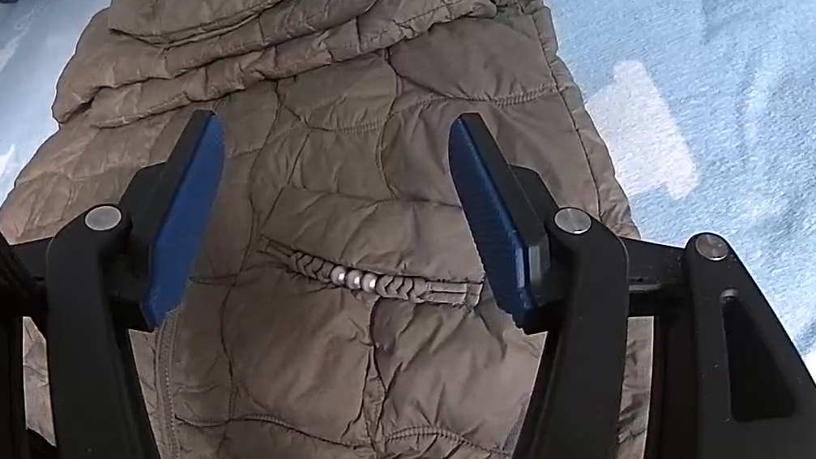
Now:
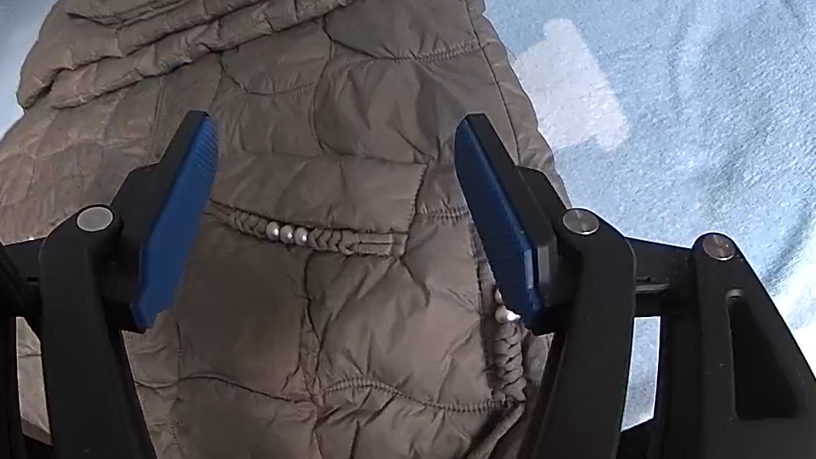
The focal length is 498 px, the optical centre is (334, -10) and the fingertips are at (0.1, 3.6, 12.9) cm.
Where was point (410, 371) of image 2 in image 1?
[481, 421]
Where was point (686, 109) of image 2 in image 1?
[752, 157]
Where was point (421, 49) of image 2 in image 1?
[498, 91]
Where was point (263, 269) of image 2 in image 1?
[327, 314]
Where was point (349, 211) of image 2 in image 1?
[423, 259]
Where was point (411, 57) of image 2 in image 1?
[487, 100]
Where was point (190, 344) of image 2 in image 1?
[244, 386]
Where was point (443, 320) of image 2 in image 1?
[518, 372]
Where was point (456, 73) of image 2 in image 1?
[535, 118]
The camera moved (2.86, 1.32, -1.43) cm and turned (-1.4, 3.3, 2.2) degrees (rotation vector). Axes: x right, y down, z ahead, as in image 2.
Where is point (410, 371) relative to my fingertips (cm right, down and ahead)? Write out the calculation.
Match in image 1: (481, 421)
Lens distortion: too large to triangulate
Estimated depth ≈ 17.2 cm
Right of the camera ≈ 3.4 cm
Down from the camera ≈ 17.0 cm
Offset = (right, down, depth) - fingertips = (3.4, 17.0, 17.2) - (0.1, 3.6, 12.9) = (3.3, 13.4, 4.3) cm
Would closing now pinch that exact spot? no
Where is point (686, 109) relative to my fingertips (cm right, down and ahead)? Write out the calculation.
Match in image 1: (752, 157)
Lens distortion: too large to triangulate
Estimated depth ≈ 22.7 cm
Right of the camera ≈ 20.2 cm
Down from the camera ≈ 6.8 cm
Offset = (right, down, depth) - fingertips = (20.2, 6.8, 22.7) - (0.1, 3.6, 12.9) = (20.1, 3.2, 9.8) cm
Would closing now pinch that exact spot? no
